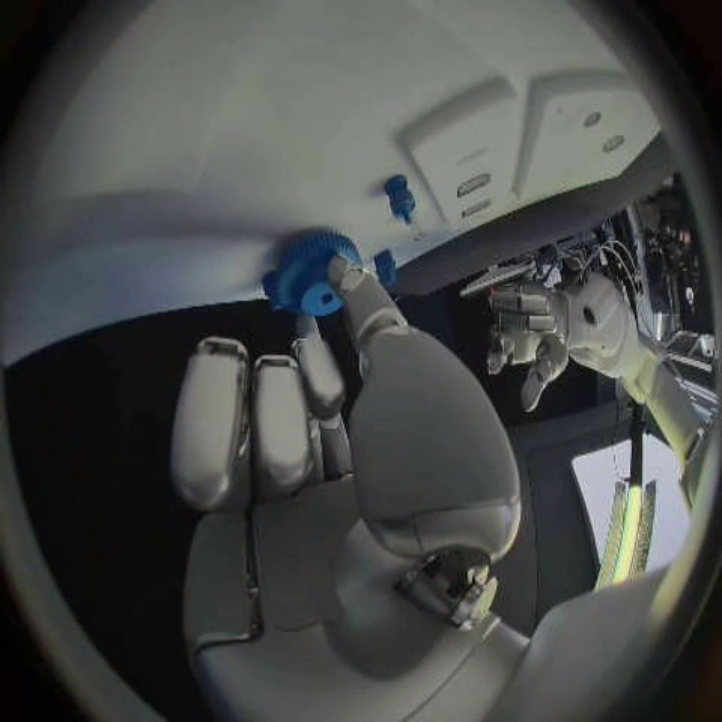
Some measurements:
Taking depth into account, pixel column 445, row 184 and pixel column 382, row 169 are 0.041m apart.
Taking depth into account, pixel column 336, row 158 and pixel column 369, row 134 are 0.016m apart.
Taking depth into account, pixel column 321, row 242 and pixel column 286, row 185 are 0.045m apart.
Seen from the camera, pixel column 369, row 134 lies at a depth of 0.061m.
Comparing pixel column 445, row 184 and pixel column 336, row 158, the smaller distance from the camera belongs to pixel column 336, row 158.
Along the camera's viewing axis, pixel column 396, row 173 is 0.088m out.
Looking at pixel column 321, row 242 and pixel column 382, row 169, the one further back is pixel column 321, row 242.
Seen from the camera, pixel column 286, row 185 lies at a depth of 0.073m.
